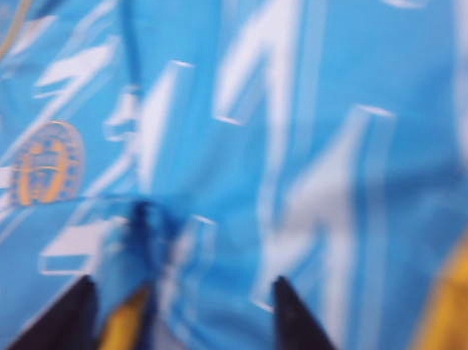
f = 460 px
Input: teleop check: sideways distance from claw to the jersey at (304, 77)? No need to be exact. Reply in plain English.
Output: That's 4 cm right.
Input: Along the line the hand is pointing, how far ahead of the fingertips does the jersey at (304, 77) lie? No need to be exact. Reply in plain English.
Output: Close to 14 cm.
